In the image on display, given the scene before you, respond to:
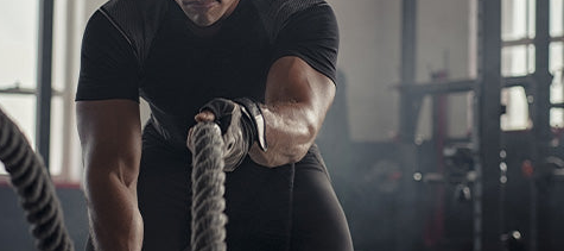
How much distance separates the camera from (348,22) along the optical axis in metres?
7.88

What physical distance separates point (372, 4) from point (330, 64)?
5954mm

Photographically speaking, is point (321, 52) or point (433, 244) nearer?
point (321, 52)

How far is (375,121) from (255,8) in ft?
18.9

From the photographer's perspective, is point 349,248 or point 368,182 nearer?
point 349,248

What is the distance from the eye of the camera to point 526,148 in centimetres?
638

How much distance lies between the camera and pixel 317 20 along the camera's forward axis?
7.10ft

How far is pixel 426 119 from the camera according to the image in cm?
758

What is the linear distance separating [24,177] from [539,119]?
12.3 ft

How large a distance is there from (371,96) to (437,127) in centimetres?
147

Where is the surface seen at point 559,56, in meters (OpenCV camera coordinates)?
(1.75, -0.43, 6.78)

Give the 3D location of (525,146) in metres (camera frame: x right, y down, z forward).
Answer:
(1.44, 0.13, 6.39)

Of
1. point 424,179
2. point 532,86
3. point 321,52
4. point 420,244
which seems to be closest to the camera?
point 321,52

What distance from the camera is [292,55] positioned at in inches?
81.6

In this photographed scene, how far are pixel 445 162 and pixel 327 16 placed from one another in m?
3.63

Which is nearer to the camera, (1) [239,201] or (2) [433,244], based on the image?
(1) [239,201]

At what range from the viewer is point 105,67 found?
6.97ft

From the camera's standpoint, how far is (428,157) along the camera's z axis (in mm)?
6751

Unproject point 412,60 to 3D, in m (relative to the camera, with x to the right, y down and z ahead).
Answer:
(0.76, -0.38, 6.30)

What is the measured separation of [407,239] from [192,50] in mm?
4638

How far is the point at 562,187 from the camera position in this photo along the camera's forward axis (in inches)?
236

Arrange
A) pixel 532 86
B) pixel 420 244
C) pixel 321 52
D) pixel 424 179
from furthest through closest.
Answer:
1. pixel 420 244
2. pixel 424 179
3. pixel 532 86
4. pixel 321 52

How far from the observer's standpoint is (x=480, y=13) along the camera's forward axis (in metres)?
3.62
